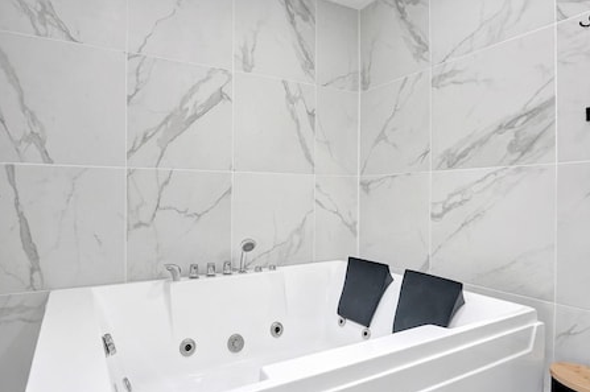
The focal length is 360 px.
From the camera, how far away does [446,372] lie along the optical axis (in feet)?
3.97

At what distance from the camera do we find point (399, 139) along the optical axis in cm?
239

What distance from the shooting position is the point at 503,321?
1427mm

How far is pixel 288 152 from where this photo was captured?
2.33 m

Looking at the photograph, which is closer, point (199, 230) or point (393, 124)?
point (199, 230)

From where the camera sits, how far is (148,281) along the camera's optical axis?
5.76ft

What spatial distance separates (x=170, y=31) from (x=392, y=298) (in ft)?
6.19

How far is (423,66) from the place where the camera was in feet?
7.34

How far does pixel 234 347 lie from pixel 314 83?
173cm

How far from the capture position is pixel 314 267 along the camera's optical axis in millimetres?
2292

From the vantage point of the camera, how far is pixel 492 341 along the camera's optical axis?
1363 mm

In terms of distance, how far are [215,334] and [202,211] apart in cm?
67

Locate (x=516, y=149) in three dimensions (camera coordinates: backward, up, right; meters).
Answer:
(-1.82, 0.22, 1.02)

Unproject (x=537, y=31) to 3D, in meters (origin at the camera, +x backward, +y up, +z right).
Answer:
(-1.75, 0.74, 1.07)

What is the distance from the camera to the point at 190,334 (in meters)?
1.79

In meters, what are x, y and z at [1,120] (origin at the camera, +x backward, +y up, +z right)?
(-1.48, 0.34, -1.34)

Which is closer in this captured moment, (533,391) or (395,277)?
(533,391)

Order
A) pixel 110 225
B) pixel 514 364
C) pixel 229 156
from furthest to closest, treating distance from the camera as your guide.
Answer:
1. pixel 229 156
2. pixel 110 225
3. pixel 514 364

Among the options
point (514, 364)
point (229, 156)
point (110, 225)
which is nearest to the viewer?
point (514, 364)

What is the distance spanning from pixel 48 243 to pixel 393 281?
178 cm

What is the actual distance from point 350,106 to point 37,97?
1936 mm

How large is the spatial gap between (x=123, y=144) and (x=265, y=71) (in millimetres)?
985

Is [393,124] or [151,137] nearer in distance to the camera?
[151,137]
